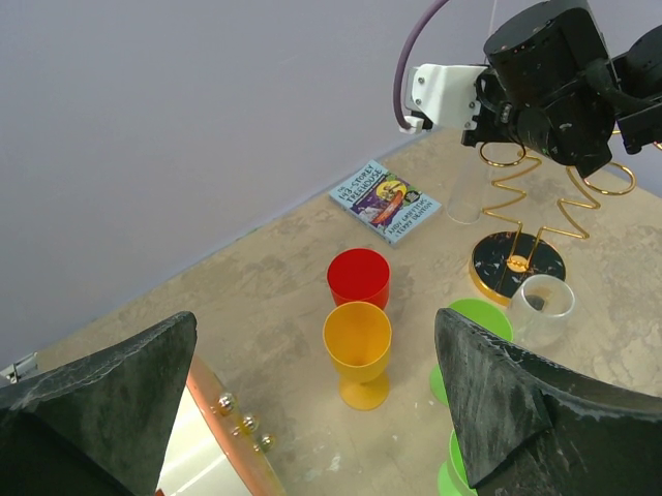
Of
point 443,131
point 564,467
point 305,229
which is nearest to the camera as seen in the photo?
point 564,467

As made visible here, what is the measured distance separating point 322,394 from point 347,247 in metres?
0.286

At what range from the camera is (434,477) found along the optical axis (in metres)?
0.514

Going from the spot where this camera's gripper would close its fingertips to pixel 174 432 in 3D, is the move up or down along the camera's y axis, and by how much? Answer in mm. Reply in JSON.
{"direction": "down", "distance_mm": 126}

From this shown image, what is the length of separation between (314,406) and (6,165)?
530 mm

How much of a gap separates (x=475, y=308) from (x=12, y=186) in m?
0.630

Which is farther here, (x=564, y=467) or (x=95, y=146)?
(x=95, y=146)

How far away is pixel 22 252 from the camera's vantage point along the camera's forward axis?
595 mm

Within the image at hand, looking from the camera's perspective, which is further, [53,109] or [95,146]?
[95,146]

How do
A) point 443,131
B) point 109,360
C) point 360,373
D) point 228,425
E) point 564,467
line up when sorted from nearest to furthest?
point 564,467, point 109,360, point 228,425, point 360,373, point 443,131

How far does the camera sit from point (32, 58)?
0.475m

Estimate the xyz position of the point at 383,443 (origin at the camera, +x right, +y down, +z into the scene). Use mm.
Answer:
(64, 262, 546)

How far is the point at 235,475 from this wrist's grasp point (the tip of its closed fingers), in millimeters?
246

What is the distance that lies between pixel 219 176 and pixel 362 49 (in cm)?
35.7

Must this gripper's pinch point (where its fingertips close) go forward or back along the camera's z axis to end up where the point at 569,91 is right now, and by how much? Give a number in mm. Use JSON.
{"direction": "forward", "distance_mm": 147}

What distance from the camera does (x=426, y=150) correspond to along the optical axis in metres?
0.941

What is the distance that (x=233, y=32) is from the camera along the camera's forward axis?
0.595 metres

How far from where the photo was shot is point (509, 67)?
294 mm

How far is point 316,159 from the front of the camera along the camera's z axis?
33.04 inches

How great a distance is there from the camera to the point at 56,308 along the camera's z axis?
67.9 centimetres

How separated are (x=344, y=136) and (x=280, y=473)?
0.634 metres

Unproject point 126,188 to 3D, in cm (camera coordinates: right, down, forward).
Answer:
(-33.3, -10.0, 63.5)

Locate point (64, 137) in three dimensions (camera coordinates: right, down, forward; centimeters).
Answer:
(-37.1, -15.5, 54.3)

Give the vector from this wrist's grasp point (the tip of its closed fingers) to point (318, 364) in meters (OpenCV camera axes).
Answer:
(-0.020, 0.151, 0.481)

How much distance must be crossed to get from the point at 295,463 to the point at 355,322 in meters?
0.212

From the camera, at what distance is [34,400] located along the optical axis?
0.070 meters

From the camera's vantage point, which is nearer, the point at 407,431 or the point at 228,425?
the point at 228,425
